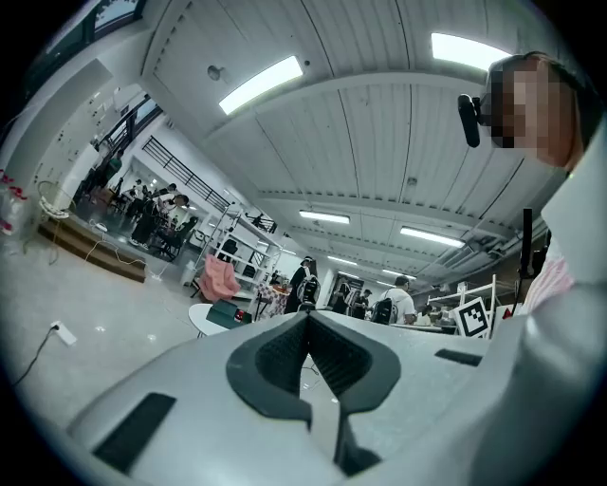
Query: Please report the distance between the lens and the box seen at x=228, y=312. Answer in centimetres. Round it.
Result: roughly 77cm
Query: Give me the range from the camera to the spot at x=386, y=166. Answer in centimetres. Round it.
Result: roughly 178cm
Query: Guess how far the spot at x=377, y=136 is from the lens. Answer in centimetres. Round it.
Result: roughly 144cm
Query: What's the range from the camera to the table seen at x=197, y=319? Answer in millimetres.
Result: roughly 614mm
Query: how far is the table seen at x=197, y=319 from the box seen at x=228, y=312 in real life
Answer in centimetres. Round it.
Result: roughly 19cm
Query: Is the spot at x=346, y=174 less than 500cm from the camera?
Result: yes
